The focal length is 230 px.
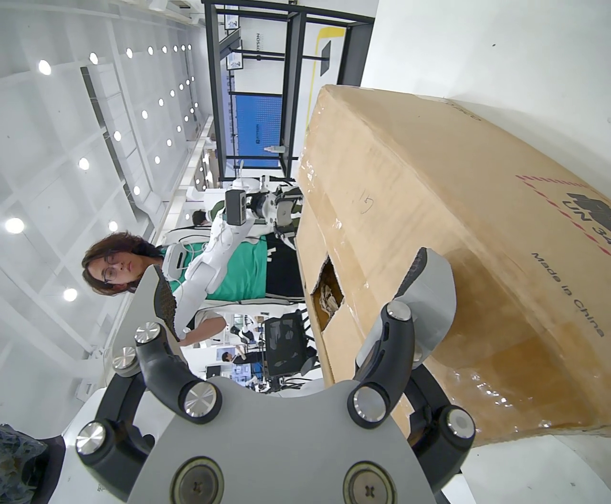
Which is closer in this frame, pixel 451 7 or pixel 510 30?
pixel 510 30

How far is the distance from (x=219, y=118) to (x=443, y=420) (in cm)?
133.3

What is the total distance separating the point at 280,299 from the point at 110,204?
15.210 ft

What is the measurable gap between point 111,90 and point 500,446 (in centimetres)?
575.1

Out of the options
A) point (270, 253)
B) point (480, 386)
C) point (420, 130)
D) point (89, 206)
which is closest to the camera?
point (480, 386)

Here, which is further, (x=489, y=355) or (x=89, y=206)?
(x=89, y=206)

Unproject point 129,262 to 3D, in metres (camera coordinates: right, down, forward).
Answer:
(-0.614, 0.066, 0.831)

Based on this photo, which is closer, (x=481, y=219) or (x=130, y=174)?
(x=481, y=219)

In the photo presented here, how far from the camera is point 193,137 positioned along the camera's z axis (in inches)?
237.09

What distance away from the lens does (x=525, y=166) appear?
0.473 ft

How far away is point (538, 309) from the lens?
0.076 metres

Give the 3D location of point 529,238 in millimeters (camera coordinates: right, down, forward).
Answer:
(104, -3, 94)

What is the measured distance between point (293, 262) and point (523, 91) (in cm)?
84.4

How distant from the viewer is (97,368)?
3.415m

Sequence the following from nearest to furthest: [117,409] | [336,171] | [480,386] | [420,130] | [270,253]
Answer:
[117,409] → [480,386] → [420,130] → [336,171] → [270,253]

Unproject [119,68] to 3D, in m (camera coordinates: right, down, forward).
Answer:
(-3.157, -3.159, 3.834)

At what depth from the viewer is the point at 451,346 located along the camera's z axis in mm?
102

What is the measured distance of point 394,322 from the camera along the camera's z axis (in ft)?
0.251

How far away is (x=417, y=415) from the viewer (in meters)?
0.077

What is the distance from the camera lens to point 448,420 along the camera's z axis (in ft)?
0.213

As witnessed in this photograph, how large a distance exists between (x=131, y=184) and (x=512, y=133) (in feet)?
18.082

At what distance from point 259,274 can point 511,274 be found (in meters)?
0.890

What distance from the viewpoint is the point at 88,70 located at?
3.340 metres
